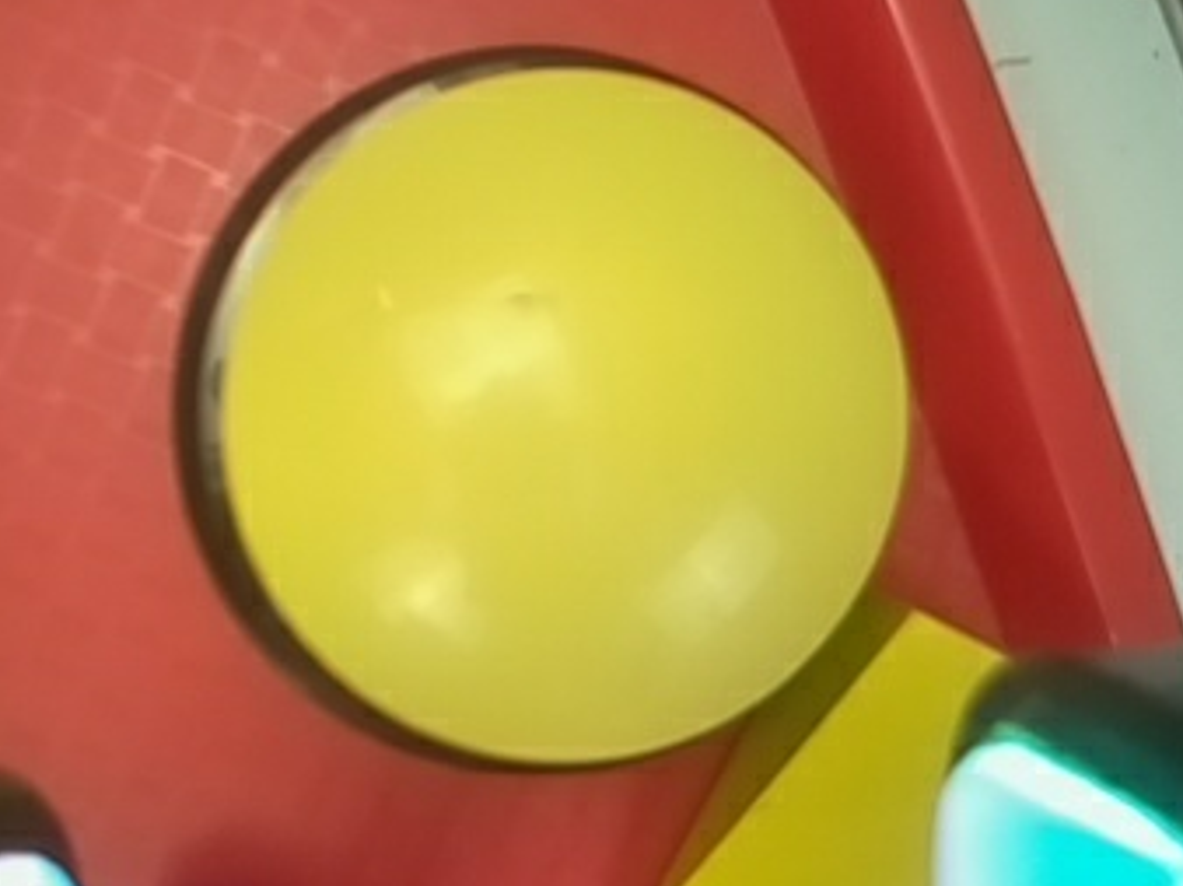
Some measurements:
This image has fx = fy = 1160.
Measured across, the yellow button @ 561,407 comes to 2.8 in.
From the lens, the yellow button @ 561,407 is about 4.4 in away.
